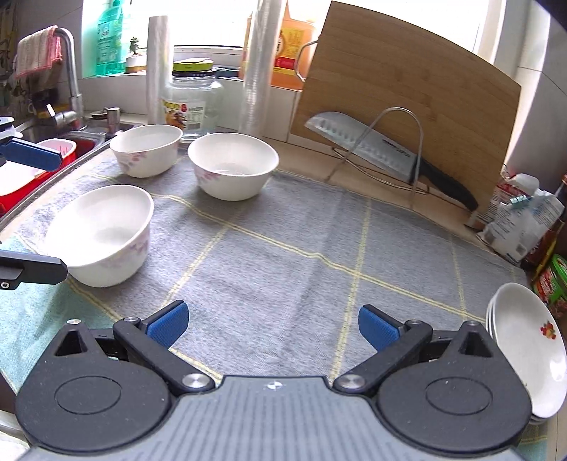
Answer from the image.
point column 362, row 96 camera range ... 335 millimetres
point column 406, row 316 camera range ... 237 millimetres
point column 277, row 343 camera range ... 202 millimetres
